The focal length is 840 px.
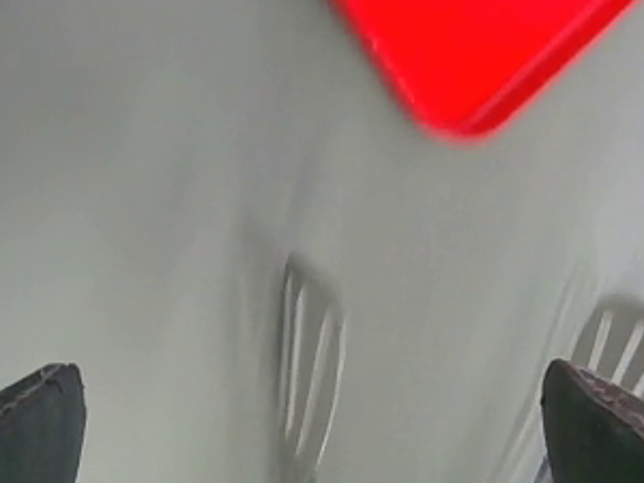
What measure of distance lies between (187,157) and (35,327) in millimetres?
62

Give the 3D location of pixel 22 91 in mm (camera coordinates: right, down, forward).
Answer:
(-75, -37, 209)

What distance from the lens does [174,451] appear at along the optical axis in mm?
252

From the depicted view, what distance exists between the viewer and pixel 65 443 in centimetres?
13.6

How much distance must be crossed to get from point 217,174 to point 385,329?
0.079m

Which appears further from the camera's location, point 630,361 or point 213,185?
point 630,361

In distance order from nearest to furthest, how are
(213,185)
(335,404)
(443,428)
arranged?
(213,185)
(335,404)
(443,428)

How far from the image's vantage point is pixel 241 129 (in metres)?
0.237

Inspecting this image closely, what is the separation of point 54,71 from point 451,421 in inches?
7.04

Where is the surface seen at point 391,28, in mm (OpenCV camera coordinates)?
(20, -62, 247)

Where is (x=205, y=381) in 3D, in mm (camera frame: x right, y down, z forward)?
(-35, 42, 251)

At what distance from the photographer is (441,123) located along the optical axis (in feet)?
0.862

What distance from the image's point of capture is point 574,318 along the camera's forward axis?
0.312 metres

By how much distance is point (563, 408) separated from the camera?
0.447 feet

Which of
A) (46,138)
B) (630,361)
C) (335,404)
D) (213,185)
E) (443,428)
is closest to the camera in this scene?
(46,138)

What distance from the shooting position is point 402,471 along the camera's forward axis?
0.965ft

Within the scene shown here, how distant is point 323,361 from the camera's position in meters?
0.268

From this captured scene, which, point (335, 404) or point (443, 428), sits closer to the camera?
point (335, 404)

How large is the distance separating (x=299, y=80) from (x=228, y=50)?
0.075 ft

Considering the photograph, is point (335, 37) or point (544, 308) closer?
point (335, 37)

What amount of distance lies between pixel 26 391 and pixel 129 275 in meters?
0.109

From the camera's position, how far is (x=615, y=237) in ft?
1.021

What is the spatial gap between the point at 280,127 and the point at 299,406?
0.090 meters
